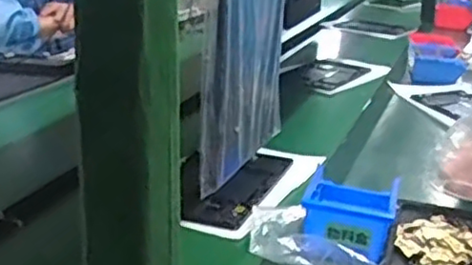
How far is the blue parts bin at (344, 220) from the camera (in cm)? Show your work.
Opposite edges: (303, 196), (393, 224)
Actual size ~ 11.6 cm
Size in the image = sqrt((393 - 303)**2 + (224 - 196)**2) = 94 px
Focal length ~ 660 px
Depth = focal length * actual size / size in the image = 660 * 11.6 / 94 = 81.4 cm
